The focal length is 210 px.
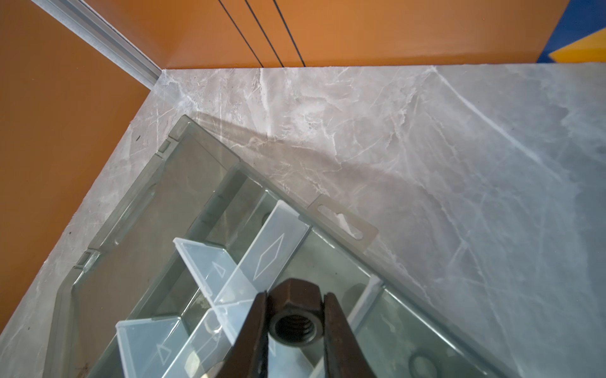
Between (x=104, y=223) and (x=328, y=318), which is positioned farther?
(x=104, y=223)

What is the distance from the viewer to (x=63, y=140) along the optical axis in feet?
1.30

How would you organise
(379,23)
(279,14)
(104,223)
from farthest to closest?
(104,223), (279,14), (379,23)

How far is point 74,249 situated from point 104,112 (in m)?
0.25

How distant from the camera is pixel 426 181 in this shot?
152 mm

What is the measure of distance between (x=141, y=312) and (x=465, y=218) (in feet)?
0.82

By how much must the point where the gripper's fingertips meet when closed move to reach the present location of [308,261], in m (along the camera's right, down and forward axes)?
(0.011, 0.007, 0.073)

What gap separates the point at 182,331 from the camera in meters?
0.19

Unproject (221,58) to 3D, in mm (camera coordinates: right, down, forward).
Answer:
(-115, -182, 329)

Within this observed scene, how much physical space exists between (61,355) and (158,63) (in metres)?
0.47

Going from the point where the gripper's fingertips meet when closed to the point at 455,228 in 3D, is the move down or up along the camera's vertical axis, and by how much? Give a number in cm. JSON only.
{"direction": "up", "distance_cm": 2.3}

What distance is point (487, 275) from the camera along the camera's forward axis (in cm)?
12.1

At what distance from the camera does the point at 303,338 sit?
9.1 centimetres

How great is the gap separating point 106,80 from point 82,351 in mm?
443

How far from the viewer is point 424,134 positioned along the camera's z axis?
165 mm

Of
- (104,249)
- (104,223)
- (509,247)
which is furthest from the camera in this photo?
(104,223)

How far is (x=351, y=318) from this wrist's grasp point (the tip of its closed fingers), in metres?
0.03

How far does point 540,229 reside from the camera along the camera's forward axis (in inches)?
4.65

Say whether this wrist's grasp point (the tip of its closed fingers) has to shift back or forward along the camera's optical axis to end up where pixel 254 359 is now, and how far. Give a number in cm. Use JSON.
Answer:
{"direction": "back", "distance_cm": 3.1}

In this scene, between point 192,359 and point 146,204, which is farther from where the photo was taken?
point 146,204

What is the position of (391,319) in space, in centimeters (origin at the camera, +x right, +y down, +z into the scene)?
(5.9, 7.9, 13.1)

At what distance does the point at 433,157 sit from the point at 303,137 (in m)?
0.12

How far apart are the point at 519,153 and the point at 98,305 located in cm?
44.8

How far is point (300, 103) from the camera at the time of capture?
238 millimetres

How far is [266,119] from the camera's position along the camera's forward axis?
0.833 ft

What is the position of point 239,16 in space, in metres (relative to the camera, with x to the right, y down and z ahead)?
(-0.064, -0.177, 0.240)
